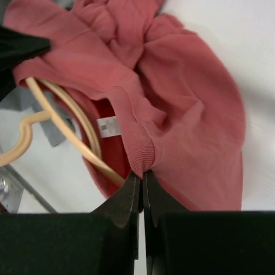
Operator: Camera distance of the surface at (258, 110), in centimetres? Reply in plain English.
Robot: Its depth is about 27.8 centimetres.
Operator: Q: distance between the surface at (202, 54) and the surface at (157, 208), in centimetres? Reply in plain English.
Robot: Close to 26.1 centimetres.
Operator: Verify: the surface at (202, 54) has smaller depth from the camera than the surface at (157, 208).
Robot: No.
Operator: Measure the straight-line distance from the surface at (217, 222) to the surface at (242, 168). Use centimetres. Reply in plain English.
Robot: 27.5 centimetres
